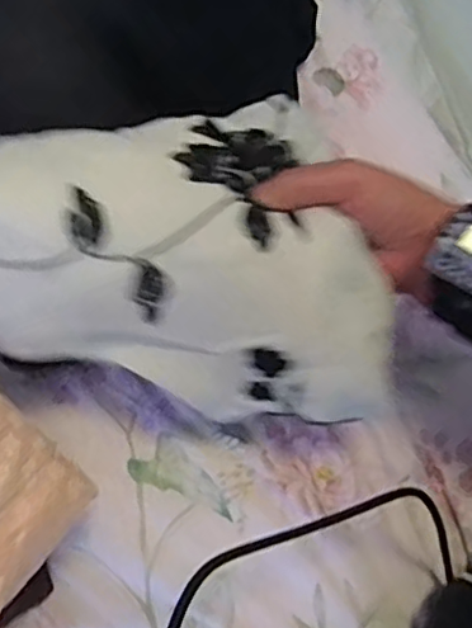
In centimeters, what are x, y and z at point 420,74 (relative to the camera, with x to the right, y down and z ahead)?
(14.8, -19.6, 61.3)

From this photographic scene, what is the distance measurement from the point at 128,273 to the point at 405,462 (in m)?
0.261

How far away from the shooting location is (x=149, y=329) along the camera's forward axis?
0.398 meters

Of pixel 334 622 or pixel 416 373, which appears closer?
pixel 334 622

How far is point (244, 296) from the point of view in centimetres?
39.2

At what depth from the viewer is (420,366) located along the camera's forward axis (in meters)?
0.537

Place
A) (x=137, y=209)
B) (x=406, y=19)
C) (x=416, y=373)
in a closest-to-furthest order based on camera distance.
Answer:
1. (x=137, y=209)
2. (x=416, y=373)
3. (x=406, y=19)

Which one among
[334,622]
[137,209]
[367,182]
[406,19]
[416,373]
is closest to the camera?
[137,209]

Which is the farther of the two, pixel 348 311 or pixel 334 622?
pixel 334 622

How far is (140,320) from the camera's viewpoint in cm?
39.3

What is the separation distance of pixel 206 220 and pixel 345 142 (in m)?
0.230

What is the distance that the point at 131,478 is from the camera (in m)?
0.488

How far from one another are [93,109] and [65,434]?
0.232 meters

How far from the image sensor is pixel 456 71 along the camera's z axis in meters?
0.634

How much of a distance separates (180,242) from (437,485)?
275 mm

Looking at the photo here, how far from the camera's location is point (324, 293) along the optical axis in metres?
0.402

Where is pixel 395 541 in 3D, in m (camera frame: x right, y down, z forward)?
(0.107, 0.156, 0.509)

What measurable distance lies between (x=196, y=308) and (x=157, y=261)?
0.035m

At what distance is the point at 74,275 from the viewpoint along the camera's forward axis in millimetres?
375

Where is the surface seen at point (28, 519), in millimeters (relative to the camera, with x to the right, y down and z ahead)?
(-109, 108, 365)

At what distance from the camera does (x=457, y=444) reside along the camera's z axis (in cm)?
53.0

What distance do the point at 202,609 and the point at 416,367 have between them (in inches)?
8.91
